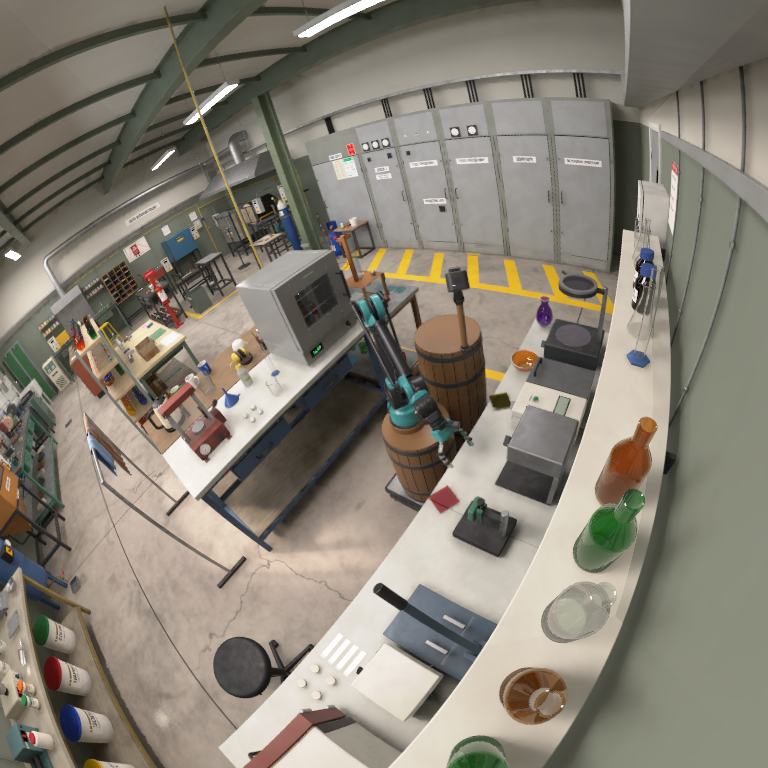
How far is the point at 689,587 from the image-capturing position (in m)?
0.255

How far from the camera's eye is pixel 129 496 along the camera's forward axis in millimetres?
2840

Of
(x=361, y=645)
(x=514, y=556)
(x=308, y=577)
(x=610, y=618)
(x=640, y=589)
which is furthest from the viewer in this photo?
(x=308, y=577)

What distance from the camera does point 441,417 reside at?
1.260 meters

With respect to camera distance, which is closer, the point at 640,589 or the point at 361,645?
the point at 640,589

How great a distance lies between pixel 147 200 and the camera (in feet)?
22.106

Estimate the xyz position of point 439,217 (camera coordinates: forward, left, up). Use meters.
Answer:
(4.747, -0.844, 2.533)

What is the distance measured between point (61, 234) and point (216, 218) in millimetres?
4391

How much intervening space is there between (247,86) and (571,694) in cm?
777.7

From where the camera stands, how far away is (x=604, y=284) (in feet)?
11.549

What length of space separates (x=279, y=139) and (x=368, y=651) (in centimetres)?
715.5

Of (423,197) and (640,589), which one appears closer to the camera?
(640,589)

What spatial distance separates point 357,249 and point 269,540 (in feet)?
17.618

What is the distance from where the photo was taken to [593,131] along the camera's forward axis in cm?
260.0

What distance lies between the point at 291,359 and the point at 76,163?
5786 mm

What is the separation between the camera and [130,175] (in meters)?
6.066

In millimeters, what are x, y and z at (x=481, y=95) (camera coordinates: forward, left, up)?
(3498, -1380, 4083)

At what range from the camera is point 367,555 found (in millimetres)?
2004

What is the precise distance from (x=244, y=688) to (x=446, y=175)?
5572 millimetres

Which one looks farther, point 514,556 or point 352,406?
point 352,406

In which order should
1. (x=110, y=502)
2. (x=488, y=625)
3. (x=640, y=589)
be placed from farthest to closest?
1. (x=110, y=502)
2. (x=488, y=625)
3. (x=640, y=589)

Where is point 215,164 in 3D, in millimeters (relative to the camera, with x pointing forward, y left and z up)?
(7758, 4941, 6437)

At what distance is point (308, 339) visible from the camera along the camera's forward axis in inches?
80.35
